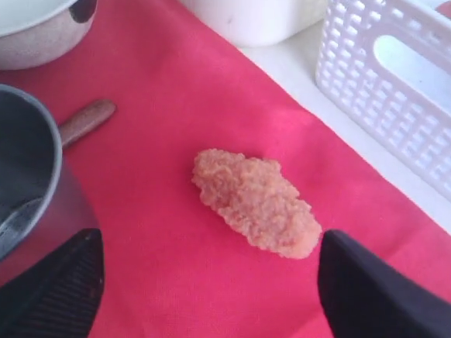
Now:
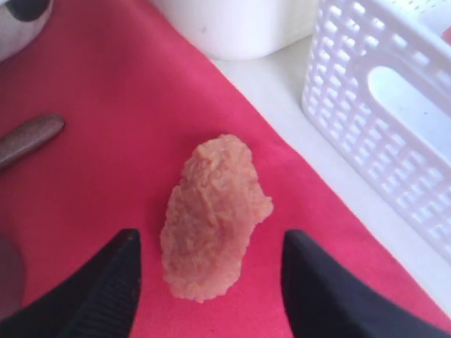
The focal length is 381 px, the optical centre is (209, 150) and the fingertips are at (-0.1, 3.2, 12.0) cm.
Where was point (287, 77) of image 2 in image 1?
[302, 58]
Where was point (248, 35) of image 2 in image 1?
[268, 23]
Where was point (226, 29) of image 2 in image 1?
[250, 18]
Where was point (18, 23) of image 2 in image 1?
[76, 24]
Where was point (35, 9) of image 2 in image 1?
[87, 12]
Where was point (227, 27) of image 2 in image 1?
[250, 17]
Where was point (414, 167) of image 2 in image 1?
[415, 118]
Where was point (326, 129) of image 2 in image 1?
[338, 98]
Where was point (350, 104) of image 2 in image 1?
[359, 71]
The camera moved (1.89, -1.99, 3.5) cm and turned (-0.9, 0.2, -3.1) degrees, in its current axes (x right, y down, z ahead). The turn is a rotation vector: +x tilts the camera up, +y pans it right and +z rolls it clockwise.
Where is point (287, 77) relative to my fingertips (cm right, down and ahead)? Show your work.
In image 1: (302, 58)
Lens distortion: small
Without the rotation = (302, 58) rotated by (0.9, -0.2, 3.1) degrees = (306, 57)
Shift in y = 57 - 77 = -20 px
Pixels from centre = 57 - 150 = -93 px
Depth = (focal length × move down - pixels from centre × move ahead) / shift = (381 × (-1.99) - (-93) × 3.5) / (-20) = (-758.19 - (-325.5)) / (-20) = -432.69 / (-20) = 21.6 cm
Right of the camera = (x - centre x) × depth / focal length = (287 - 209) × 21.6 / 381 = 4.4 cm
Down from the camera = (y - centre y) × depth / focal length = (77 - 150) × 21.6 / 381 = -4.1 cm
From the fingertips = (right, down, depth) - fingertips = (4.4, -4.1, 21.6) - (-0.1, 3.2, 12.0) = (4.5, -7.3, 9.6) cm
Between the fingers? no
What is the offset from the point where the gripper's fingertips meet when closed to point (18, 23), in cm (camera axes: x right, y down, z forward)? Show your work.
In image 1: (76, 24)
Lens distortion: small
Without the rotation = (76, 24) rotated by (0.9, -0.2, 3.1) degrees = (81, 10)
Shift in x = 81 - 18 = 63 px
Pixels from centre = 81 - 209 = -128 px
Depth = (focal length × move right - pixels from centre × move ahead) / shift = (381 × 1.89 - (-128) × 3.5) / 63 = (720.09 - (-448)) / 63 = 1168.09 / 63 = 18.5 cm
Right of the camera ≈ -9.2 cm
Down from the camera ≈ -6.1 cm
From the fingertips = (right, down, depth) - fingertips = (-9.2, -6.1, 18.5) - (-0.1, 3.2, 12.0) = (-9.1, -9.3, 6.5) cm
Between the fingers? no
